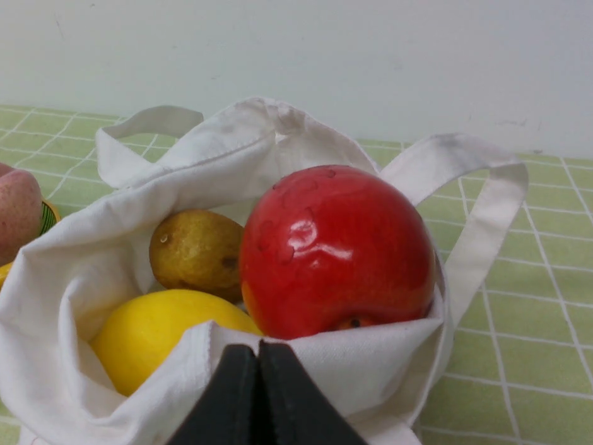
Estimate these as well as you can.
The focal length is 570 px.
> Camera-to-peach range?
A. 36 cm B. 78 cm
A. 36 cm
> Check whether the width of the apple at column 337, row 248 is under 10 cm.
A. Yes B. No
A. Yes
> Camera-to-apple at column 337, row 248 range?
A. 22 cm B. 10 cm
A. 22 cm
